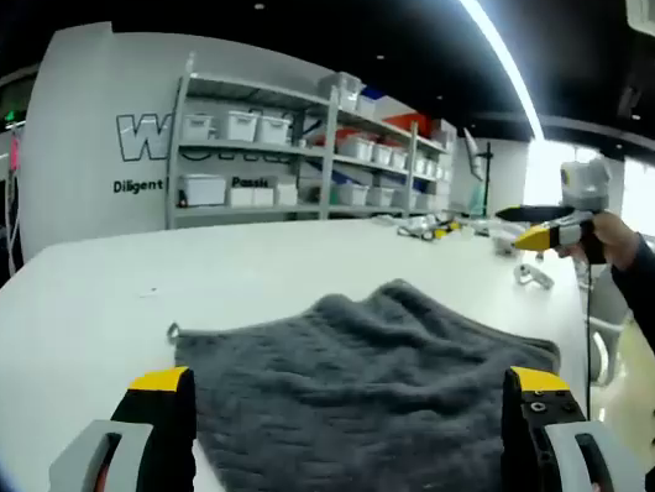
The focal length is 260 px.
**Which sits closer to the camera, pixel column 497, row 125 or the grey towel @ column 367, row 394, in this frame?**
The grey towel @ column 367, row 394.

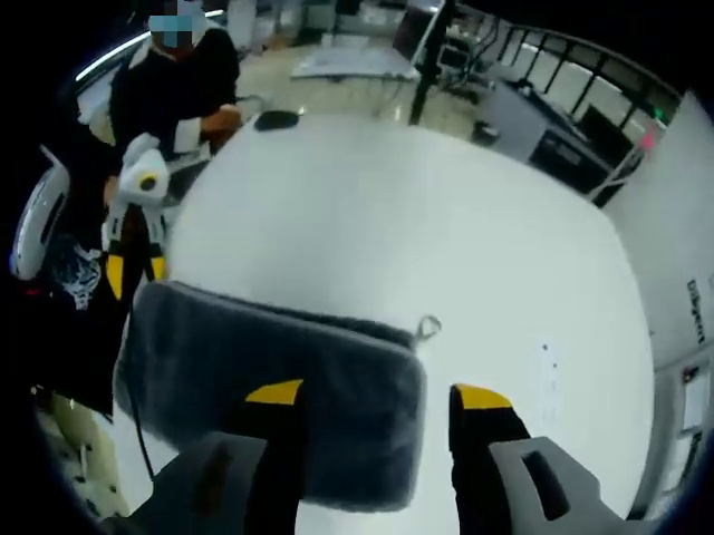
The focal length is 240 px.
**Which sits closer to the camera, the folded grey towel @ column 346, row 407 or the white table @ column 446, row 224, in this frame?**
The folded grey towel.

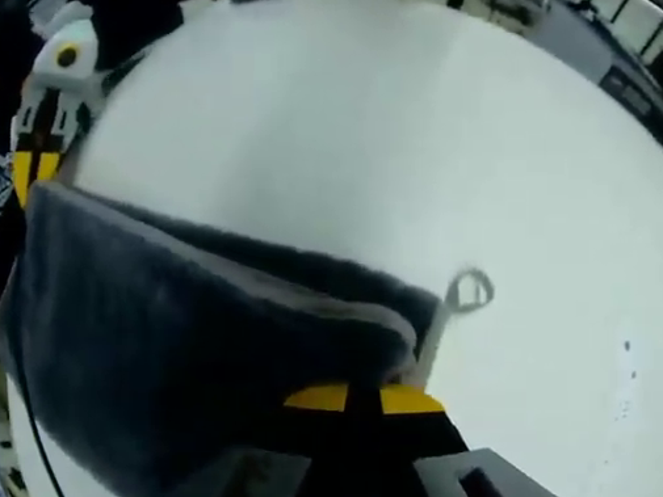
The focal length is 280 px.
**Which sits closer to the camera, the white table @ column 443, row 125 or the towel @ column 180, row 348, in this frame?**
The towel.

